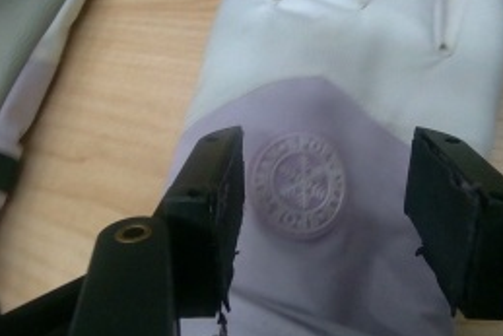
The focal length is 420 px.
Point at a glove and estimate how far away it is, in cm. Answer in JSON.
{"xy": [358, 51], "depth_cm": 12.0}
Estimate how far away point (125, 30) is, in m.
0.20
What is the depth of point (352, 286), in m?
0.09
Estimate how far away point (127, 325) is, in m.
0.05
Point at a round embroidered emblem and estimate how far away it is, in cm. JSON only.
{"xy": [298, 175], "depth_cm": 10.3}
